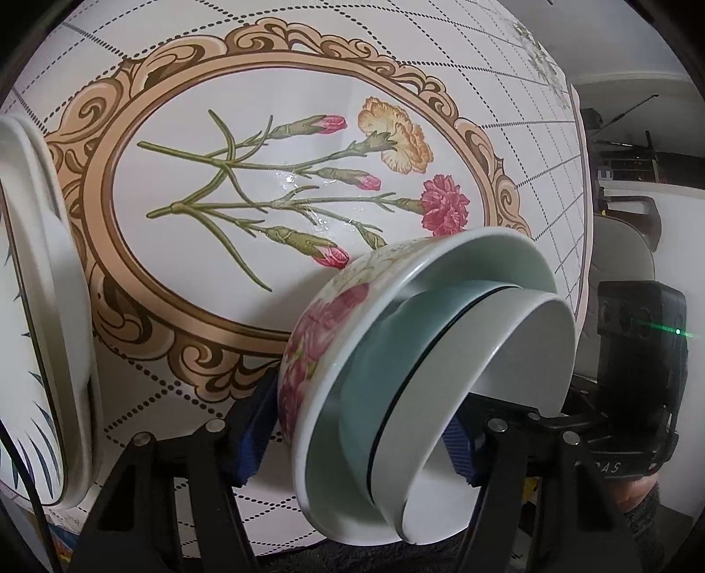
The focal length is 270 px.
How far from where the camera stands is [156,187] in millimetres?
86

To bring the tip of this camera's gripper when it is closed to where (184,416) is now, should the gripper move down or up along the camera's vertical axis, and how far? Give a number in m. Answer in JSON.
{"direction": "down", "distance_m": 0.025}

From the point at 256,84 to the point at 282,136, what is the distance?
3.4 centimetres

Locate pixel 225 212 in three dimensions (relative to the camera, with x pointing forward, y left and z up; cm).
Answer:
(10.3, 5.5, 3.8)

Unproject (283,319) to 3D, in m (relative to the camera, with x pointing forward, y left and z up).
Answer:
(0.124, 0.033, -0.009)

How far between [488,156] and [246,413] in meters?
0.220

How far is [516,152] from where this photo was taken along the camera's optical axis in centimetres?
18.3

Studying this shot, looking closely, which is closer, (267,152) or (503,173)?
(267,152)

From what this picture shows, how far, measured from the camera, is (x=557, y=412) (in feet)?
0.337

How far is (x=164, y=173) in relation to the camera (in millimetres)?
86

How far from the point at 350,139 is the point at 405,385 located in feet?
0.382

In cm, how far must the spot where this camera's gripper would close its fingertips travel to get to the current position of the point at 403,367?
5.8

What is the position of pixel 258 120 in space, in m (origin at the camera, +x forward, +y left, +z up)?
(0.099, 0.044, 0.083)

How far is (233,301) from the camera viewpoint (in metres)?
0.112

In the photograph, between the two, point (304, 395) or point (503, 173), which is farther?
point (503, 173)

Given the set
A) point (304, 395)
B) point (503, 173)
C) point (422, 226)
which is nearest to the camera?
point (304, 395)

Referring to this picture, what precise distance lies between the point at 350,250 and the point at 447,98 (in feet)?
0.438

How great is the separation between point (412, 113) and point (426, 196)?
55 mm

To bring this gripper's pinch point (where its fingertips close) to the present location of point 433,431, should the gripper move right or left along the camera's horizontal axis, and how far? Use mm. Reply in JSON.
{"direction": "right", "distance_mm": 19}

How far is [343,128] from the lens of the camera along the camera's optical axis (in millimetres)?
117

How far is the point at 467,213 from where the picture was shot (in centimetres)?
16.4

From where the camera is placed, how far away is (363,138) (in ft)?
0.403

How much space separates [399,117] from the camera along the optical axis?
13.0cm

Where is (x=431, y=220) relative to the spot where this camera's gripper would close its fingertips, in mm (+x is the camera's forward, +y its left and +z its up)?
(21, -46, 82)

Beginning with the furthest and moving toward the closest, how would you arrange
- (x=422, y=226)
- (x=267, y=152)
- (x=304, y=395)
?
(x=422, y=226), (x=267, y=152), (x=304, y=395)

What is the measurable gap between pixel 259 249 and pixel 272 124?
60 mm

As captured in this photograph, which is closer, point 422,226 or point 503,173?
point 422,226
